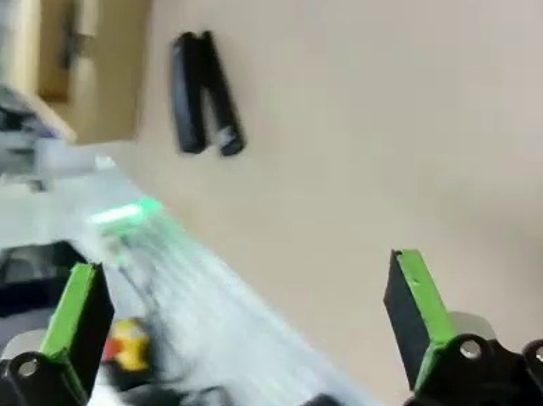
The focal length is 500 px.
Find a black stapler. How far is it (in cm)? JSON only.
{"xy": [196, 69], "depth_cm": 44.8}
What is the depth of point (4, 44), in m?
2.111
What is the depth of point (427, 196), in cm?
29.8
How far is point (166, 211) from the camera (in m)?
0.571
